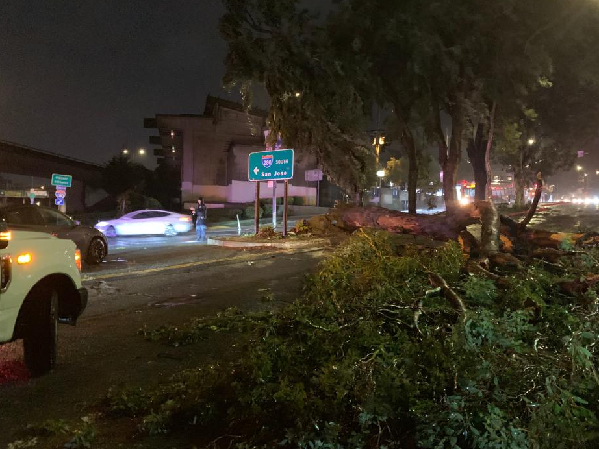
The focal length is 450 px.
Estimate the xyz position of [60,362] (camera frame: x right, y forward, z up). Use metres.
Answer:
(-2.55, 4.84, -1.47)

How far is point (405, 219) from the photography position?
14.1m

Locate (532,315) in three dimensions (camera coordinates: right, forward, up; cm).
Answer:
(225, 435, -88)

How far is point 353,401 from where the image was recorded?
3062 millimetres

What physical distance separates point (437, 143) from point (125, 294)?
67.3 feet

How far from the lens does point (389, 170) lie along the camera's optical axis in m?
59.0

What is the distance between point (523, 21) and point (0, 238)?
19.9m

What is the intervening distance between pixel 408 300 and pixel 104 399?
122 inches

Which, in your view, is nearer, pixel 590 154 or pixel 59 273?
pixel 59 273

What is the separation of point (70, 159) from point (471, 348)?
187 ft

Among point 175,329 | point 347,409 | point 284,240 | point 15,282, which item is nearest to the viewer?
point 347,409

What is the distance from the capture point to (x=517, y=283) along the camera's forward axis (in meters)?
5.07

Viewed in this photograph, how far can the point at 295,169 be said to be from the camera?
46.4 metres

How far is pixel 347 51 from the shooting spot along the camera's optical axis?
19036 millimetres

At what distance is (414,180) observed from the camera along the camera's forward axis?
24750 millimetres

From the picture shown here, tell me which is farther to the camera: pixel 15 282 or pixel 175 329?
pixel 175 329

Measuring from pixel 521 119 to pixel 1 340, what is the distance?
1215 inches

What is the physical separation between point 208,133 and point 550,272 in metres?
36.5

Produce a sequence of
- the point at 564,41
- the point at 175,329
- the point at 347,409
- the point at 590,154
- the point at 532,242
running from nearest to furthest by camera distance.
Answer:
the point at 347,409, the point at 175,329, the point at 532,242, the point at 564,41, the point at 590,154

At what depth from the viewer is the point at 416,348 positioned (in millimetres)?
3558

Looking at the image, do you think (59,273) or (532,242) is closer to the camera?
(59,273)

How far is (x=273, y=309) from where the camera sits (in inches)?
273

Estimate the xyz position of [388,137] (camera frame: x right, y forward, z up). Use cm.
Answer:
(546, 2766, 530)
